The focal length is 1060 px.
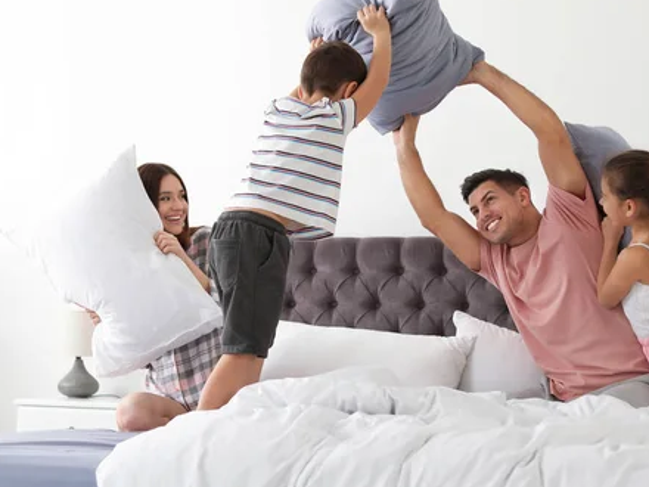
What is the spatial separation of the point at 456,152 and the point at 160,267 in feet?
4.26

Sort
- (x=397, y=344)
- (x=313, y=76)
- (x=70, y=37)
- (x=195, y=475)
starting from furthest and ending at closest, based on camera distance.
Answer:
(x=70, y=37) > (x=397, y=344) > (x=313, y=76) > (x=195, y=475)

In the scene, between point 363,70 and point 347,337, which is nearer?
point 363,70

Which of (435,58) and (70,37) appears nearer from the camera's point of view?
(435,58)

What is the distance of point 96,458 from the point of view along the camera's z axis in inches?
83.0

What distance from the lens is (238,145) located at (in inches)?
169

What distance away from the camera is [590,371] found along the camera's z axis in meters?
2.93

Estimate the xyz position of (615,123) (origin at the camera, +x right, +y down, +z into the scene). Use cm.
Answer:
(101, -41, 364)

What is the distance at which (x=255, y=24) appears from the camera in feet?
14.1

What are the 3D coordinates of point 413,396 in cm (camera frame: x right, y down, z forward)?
(19, 32, 221)

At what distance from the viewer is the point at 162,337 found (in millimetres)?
3063

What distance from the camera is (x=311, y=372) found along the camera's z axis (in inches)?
132

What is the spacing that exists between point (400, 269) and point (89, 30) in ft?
6.09

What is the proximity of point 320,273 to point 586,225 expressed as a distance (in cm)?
115

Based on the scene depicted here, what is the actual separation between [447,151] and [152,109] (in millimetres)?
1334

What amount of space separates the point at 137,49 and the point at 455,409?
113 inches

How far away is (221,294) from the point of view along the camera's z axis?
272cm

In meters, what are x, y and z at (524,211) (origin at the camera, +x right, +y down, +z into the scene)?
(0.59, -0.09, 3.12)

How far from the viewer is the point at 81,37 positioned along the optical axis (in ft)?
15.2

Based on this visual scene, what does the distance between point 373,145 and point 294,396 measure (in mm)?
1939

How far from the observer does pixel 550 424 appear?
1865 millimetres

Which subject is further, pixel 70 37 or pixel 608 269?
pixel 70 37

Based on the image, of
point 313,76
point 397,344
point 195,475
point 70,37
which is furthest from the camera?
point 70,37
